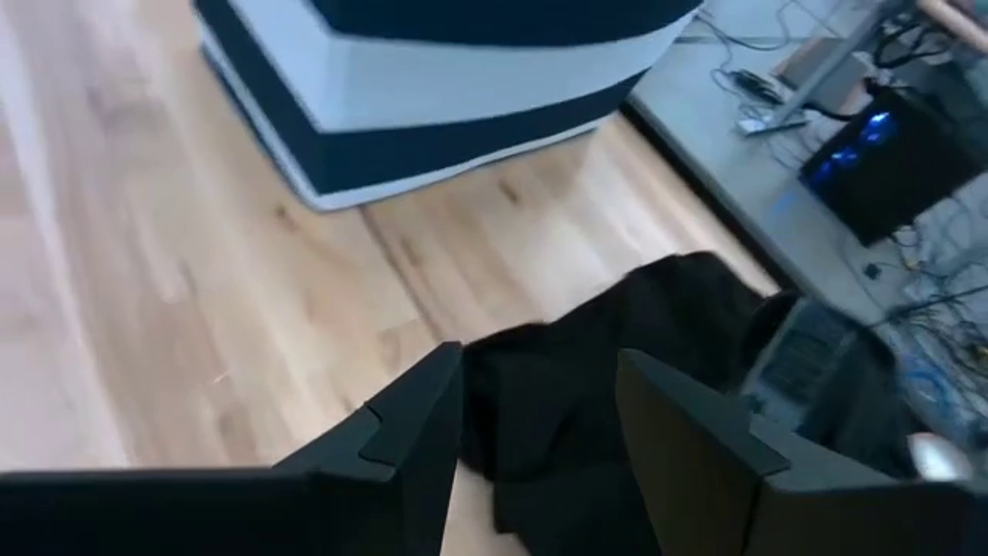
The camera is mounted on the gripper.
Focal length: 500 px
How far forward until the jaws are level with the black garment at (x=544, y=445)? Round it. 4 inches more.
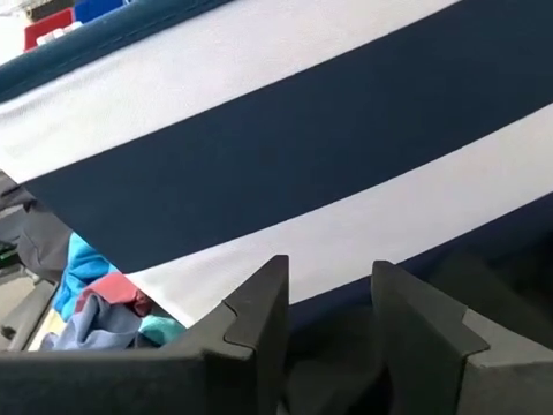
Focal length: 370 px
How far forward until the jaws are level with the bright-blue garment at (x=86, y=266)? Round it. 11 inches more.
